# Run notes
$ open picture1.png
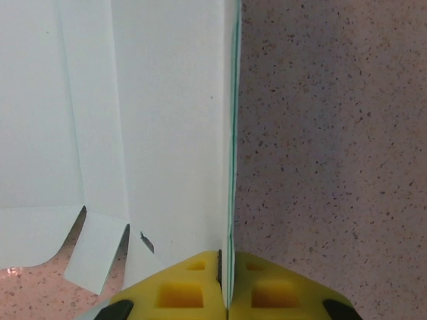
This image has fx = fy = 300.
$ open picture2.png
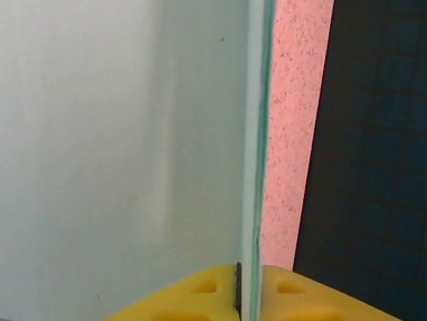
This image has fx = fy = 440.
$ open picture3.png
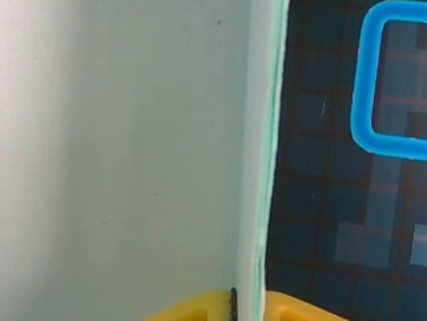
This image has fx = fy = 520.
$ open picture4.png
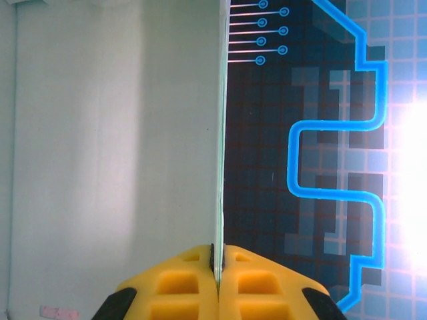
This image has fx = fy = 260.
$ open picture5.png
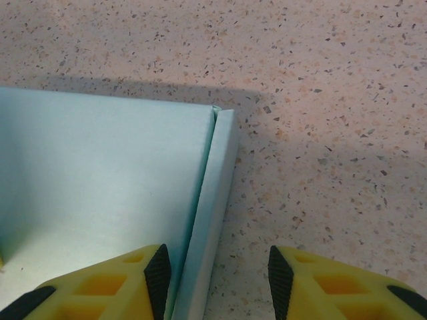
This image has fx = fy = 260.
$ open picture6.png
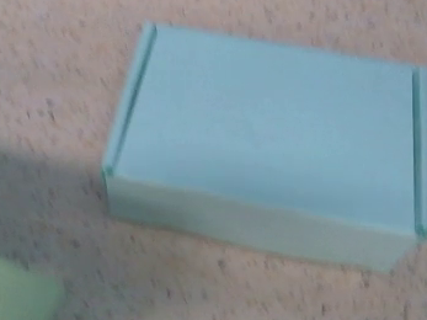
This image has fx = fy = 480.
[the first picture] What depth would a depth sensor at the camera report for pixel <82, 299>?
I'd estimate 8.5 inches.
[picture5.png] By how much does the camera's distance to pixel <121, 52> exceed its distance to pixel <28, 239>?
That's about 2.6 inches.
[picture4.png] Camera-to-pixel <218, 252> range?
Estimated at 3.0 inches.
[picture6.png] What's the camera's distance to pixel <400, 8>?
Depth: 14.3 inches.
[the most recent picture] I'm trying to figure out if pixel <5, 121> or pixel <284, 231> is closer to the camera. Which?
Pixel <284, 231> is closer.
